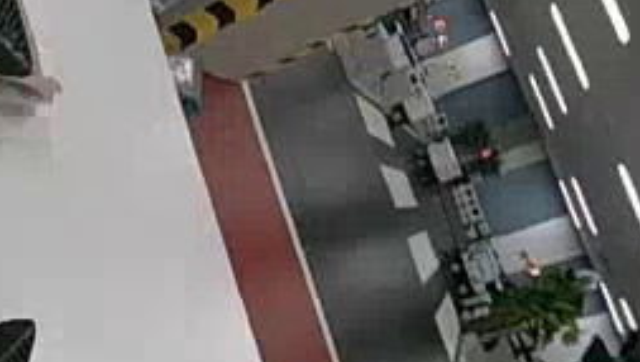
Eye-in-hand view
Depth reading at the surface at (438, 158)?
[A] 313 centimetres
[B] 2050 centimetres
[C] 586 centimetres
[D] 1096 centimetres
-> [D]
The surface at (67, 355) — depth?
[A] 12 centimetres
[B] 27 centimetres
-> [B]
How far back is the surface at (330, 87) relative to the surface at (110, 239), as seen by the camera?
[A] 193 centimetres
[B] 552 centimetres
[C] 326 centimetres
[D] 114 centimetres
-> [B]
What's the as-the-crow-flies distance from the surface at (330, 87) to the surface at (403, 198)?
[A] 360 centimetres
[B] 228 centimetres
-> [B]
